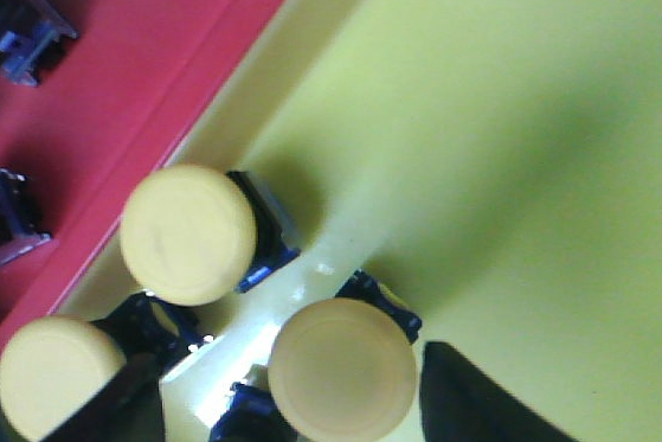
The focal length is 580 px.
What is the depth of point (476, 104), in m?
0.211
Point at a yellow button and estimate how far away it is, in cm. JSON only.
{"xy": [341, 371], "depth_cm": 14.5}
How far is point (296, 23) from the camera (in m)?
0.214
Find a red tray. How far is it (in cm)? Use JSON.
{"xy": [167, 29], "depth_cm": 23.2}
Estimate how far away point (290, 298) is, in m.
0.224
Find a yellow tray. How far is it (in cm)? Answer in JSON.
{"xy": [455, 126], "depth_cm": 21.2}
